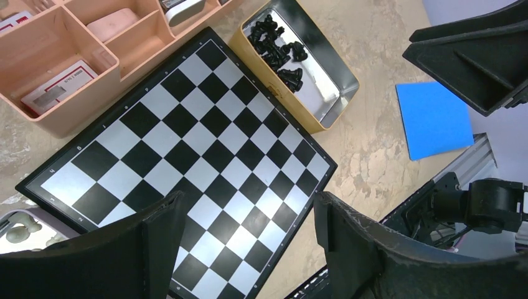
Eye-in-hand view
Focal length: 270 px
For the fingertips to be even with the board at (198, 135), the arm must advance 15.9cm.
Relative to the gripper, the board at (198, 135) is on the left.
